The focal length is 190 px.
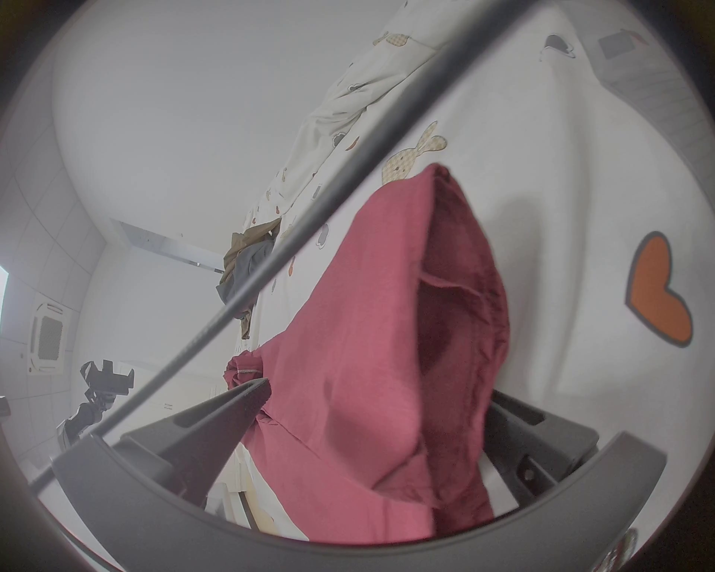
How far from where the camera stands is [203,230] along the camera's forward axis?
1.63 m

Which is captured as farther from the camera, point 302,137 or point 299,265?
point 302,137

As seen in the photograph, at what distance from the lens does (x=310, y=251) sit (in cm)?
31.7

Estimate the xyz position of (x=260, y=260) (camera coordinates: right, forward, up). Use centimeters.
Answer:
(-33.1, 62.4, 9.1)

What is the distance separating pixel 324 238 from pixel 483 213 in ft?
0.73

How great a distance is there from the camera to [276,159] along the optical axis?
98.1 centimetres

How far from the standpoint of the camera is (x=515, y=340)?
0.06 m

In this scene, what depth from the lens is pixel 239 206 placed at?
1341 millimetres

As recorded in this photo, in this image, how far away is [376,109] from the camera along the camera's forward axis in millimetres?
276

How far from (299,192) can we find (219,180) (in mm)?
1010

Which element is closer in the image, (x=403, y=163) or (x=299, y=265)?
(x=403, y=163)

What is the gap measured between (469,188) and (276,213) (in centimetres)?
98.2

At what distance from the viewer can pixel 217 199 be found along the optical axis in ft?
4.12

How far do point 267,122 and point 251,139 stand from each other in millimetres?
150

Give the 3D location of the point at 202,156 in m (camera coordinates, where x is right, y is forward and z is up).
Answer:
(-1.005, 0.894, 0.844)

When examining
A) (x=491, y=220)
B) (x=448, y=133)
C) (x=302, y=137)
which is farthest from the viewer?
(x=302, y=137)

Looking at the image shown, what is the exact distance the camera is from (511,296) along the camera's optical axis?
7.0 centimetres

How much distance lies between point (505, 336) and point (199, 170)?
169.7cm

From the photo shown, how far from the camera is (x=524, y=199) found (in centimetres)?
7.1

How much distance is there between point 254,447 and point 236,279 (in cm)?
53.9

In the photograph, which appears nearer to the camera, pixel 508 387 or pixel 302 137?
pixel 508 387

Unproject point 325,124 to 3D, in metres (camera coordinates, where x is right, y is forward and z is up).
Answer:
(-0.076, 0.384, 0.394)

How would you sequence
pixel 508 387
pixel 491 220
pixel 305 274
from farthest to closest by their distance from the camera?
pixel 305 274 > pixel 491 220 > pixel 508 387
